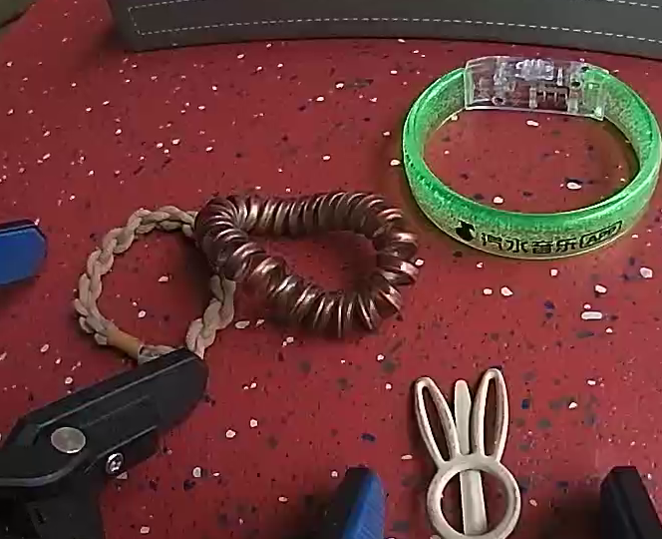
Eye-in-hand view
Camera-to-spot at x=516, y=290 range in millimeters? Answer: 149
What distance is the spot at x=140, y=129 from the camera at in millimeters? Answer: 230
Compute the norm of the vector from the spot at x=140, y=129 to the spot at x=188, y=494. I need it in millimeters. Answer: 147
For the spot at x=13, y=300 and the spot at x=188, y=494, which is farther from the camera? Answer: spot at x=13, y=300
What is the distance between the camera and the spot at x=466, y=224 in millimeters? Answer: 152
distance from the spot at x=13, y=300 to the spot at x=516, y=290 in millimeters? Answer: 165
